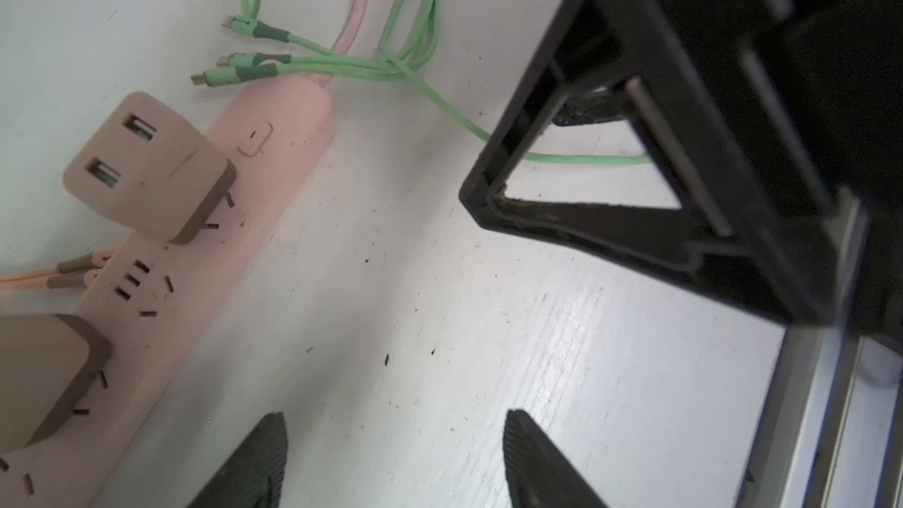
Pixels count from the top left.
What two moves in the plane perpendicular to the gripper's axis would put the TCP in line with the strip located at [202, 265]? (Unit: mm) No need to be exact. left 86 mm, then up 2 mm
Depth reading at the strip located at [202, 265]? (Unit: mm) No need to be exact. 158 mm
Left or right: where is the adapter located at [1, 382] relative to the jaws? left
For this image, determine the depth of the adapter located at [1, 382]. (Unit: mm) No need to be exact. 112 mm
